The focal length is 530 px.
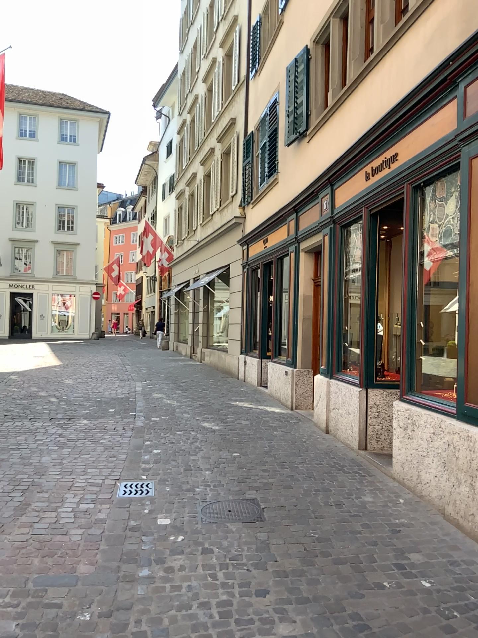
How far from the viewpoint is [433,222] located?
4.78 meters

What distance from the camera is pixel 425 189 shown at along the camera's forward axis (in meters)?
4.82

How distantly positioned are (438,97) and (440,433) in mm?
2779

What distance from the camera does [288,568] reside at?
326 cm

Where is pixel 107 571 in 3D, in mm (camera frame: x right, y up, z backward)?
(-800, -1524, -3189)

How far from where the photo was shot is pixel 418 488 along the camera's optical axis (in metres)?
4.56

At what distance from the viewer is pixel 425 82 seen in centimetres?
448

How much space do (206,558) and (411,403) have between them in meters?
2.33

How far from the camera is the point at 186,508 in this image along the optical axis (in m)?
4.24

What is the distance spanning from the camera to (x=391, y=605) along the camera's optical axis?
2.86 metres

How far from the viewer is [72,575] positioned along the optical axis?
10.2ft

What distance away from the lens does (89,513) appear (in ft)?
13.3

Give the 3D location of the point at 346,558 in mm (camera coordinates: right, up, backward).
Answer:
(680, -1544, -3398)

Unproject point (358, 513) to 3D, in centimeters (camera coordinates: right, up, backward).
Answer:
(93, -154, -416)
